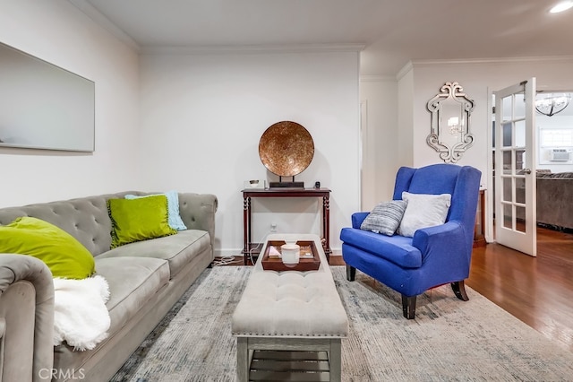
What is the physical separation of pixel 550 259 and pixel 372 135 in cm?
262

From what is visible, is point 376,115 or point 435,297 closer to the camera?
point 435,297

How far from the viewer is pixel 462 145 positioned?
417 cm

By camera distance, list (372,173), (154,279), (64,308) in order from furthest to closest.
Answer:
(372,173)
(154,279)
(64,308)

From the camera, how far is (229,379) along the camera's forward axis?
148 centimetres

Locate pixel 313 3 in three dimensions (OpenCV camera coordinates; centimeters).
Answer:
(24, -166, 271)

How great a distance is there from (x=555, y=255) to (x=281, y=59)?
3.96 m

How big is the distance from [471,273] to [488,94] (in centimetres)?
259

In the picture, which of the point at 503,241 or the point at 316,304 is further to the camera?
the point at 503,241

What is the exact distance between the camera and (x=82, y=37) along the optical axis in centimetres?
272

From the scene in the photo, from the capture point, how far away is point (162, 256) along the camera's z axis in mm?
2109

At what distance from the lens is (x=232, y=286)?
8.86 feet

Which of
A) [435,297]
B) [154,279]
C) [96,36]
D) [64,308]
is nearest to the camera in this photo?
[64,308]

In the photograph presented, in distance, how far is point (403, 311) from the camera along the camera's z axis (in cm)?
213

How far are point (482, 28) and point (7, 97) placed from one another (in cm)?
416

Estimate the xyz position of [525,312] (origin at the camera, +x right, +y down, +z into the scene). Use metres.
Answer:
(1.69, 0.85, 2.16)

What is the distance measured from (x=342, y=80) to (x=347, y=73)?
0.10 meters

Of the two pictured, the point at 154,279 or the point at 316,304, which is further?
the point at 154,279

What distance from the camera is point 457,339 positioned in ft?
5.98

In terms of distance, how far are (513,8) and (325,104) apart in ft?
6.39

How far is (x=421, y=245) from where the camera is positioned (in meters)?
2.07

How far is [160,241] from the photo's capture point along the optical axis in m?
2.41

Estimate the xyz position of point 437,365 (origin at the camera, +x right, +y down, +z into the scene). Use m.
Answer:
(0.77, 0.89, 1.58)
